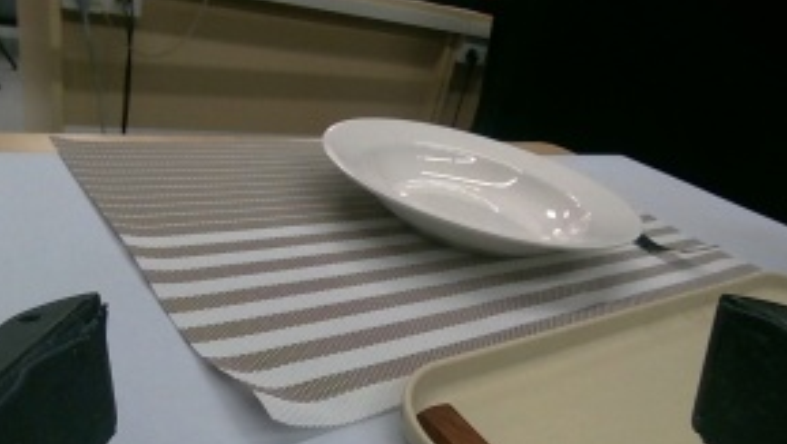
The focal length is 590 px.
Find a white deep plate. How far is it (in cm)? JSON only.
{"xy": [477, 192], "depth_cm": 44.9}
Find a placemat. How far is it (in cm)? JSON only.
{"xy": [309, 295], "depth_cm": 28.1}
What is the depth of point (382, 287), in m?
0.30
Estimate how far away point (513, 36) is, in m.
1.53
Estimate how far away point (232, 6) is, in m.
1.49
